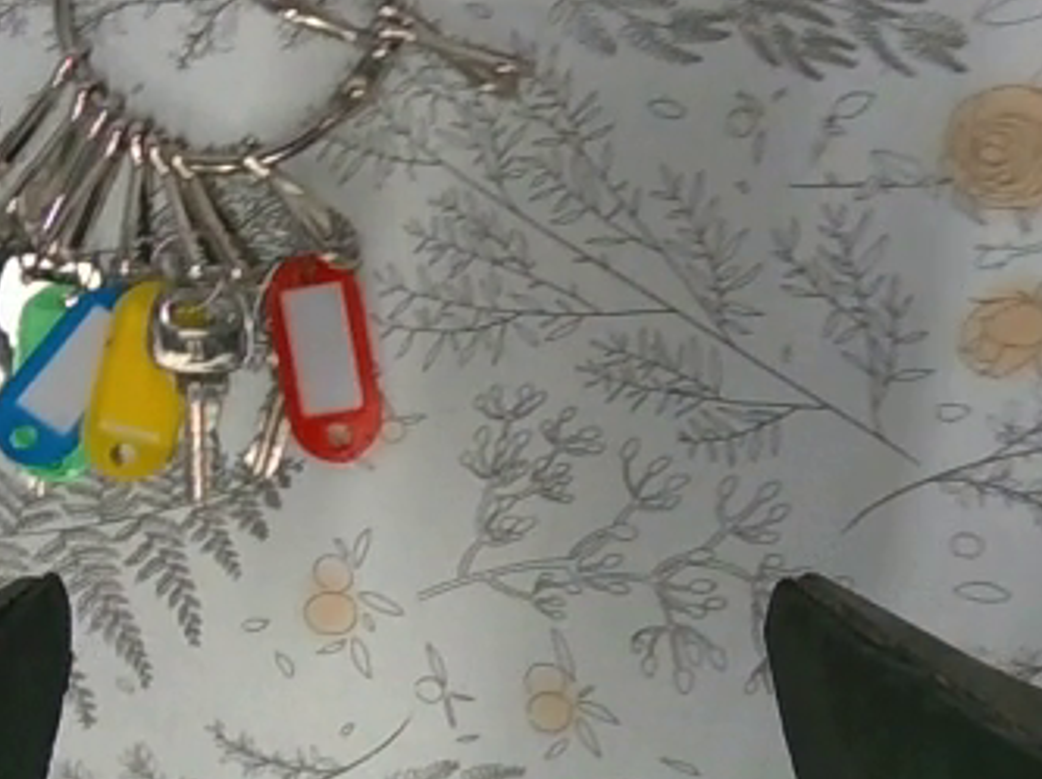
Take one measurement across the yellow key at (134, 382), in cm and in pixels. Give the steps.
Actual size ≈ 4.6 cm
Opposite edges: (134, 286), (134, 477)
Size in the image = 477 - 286 = 191 px
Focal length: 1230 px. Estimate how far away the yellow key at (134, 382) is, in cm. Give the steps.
Depth = focal length × actual size / size in the image = 1230 × 4.6 / 191 = 29.6 cm
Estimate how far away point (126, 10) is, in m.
0.286
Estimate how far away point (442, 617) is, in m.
0.295
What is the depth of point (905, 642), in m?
0.116
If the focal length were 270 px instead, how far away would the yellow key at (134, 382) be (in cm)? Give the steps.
Depth = focal length × actual size / size in the image = 270 × 4.6 / 191 = 6.5 cm
